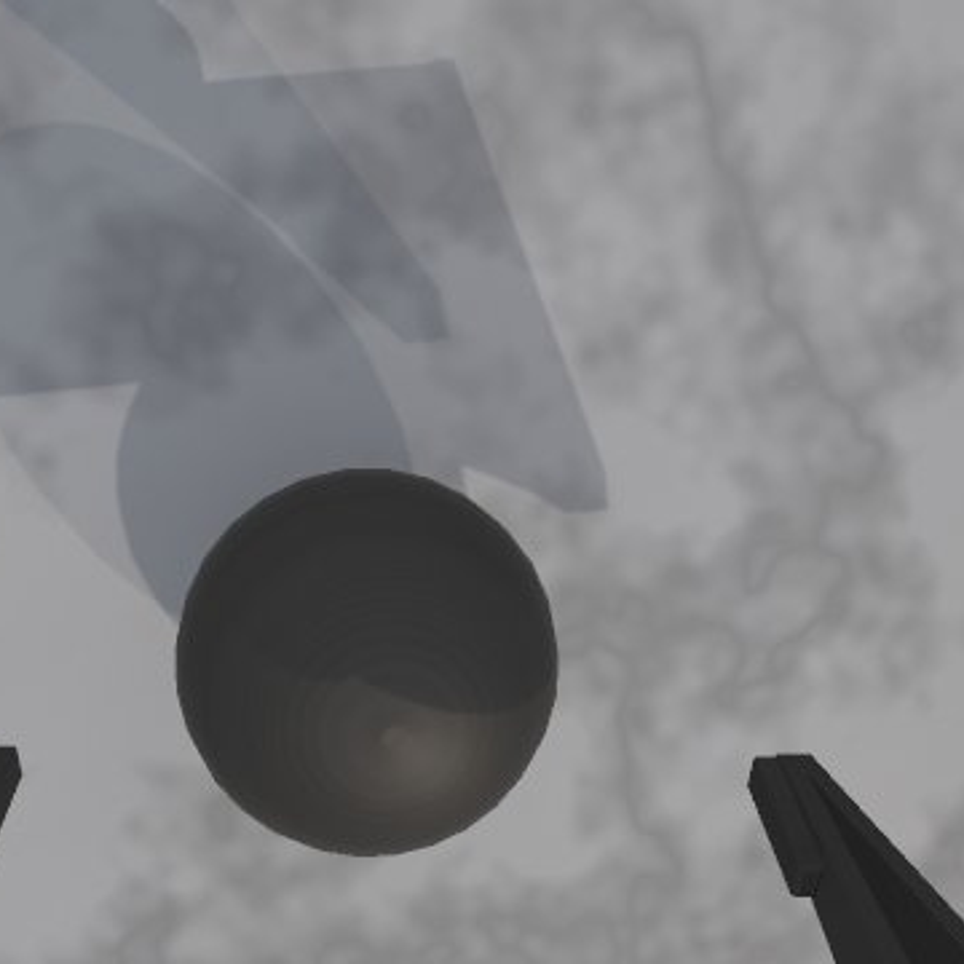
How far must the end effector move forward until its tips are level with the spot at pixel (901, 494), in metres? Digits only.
0.047
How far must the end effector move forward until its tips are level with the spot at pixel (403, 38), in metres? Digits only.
0.055
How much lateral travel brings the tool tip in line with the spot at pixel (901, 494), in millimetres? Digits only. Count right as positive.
71
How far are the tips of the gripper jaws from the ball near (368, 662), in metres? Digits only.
0.018
